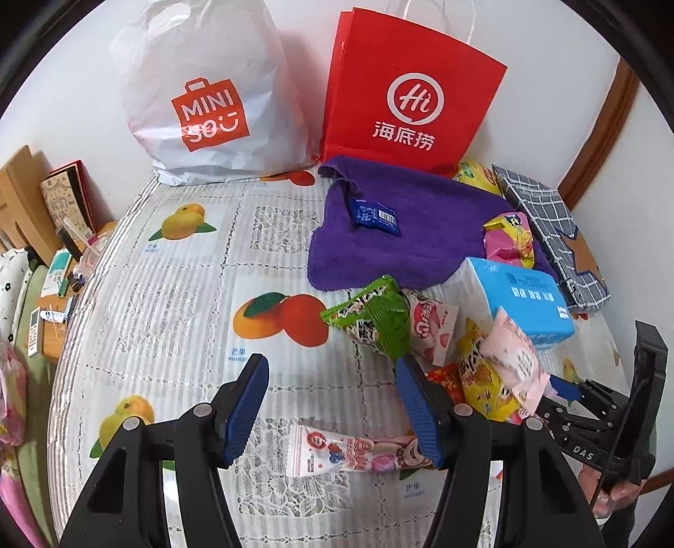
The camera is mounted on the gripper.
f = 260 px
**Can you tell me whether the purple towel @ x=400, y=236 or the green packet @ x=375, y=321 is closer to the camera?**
Of the two, the purple towel @ x=400, y=236 and the green packet @ x=375, y=321, the one nearest the camera is the green packet.

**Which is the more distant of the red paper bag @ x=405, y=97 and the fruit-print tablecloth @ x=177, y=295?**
Between the red paper bag @ x=405, y=97 and the fruit-print tablecloth @ x=177, y=295, the one lying at greater depth is the red paper bag.

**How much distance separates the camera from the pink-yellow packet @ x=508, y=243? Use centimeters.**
The pink-yellow packet @ x=508, y=243 lies at roughly 29.2 cm from the camera.

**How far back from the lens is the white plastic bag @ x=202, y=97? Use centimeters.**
In this image, the depth of the white plastic bag @ x=202, y=97 is roughly 21.2 cm.

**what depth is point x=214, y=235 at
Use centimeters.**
In camera coordinates, point x=214, y=235 has a depth of 26.1 cm.

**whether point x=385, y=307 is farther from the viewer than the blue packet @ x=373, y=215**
no

